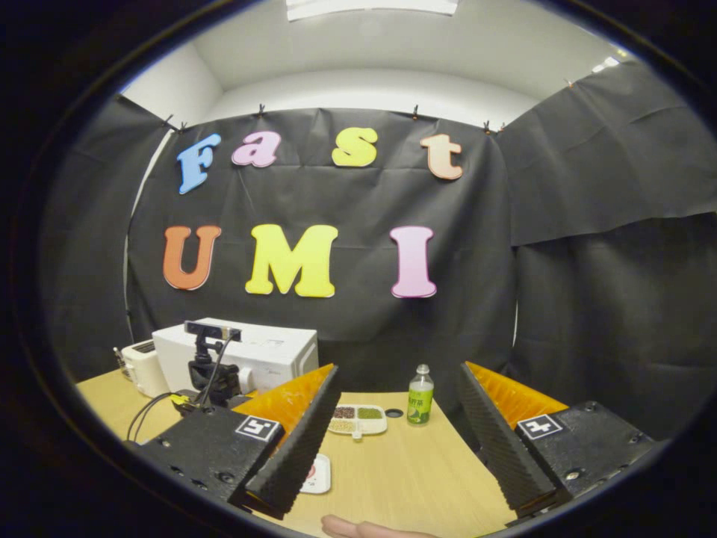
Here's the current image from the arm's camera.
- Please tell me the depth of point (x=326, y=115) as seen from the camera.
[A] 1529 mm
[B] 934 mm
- B
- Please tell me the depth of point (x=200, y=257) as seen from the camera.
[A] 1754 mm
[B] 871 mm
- B
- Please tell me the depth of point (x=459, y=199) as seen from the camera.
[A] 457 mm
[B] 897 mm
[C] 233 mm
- B
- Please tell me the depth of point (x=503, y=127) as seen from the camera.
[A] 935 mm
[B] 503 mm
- A
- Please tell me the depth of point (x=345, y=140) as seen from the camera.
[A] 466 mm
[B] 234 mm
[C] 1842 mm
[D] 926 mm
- D
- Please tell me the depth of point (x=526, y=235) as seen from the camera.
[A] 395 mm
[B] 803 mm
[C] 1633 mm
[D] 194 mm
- B
